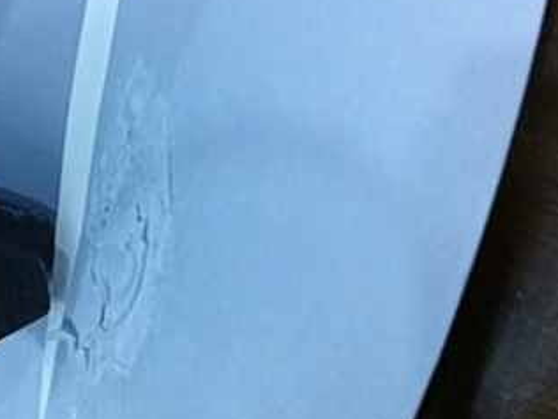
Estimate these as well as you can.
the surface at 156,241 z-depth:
0.107 m
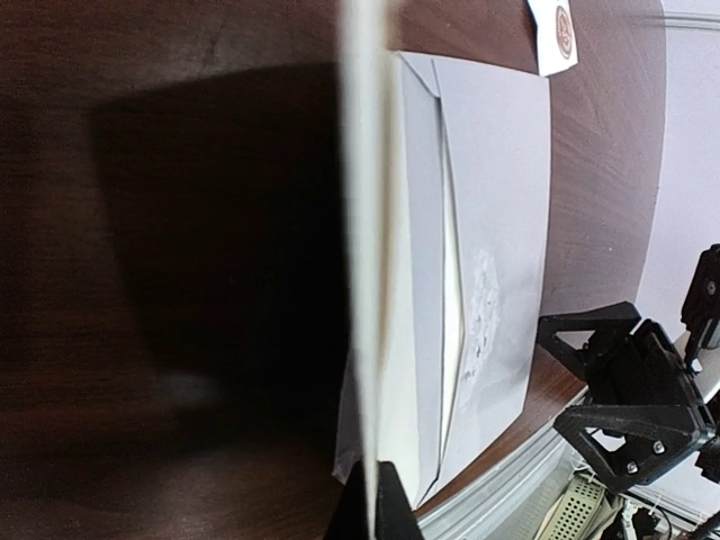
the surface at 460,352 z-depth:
0.157 m
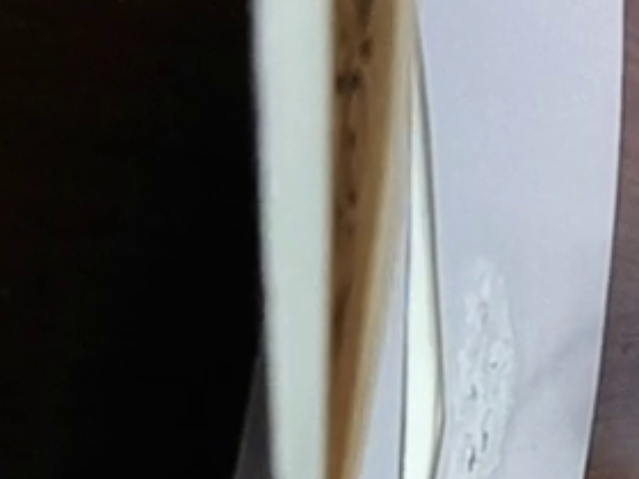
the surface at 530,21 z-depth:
0.170 m
